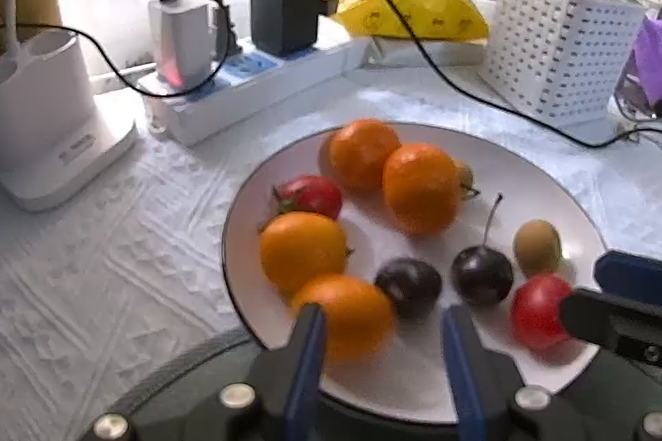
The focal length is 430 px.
breadth of the orange at x=420, y=174 = 3.6 centimetres
measured depth of the white basket = 27.2 centimetres
shallower of the orange at x=420, y=174 and the white plate at x=404, y=386 = the white plate
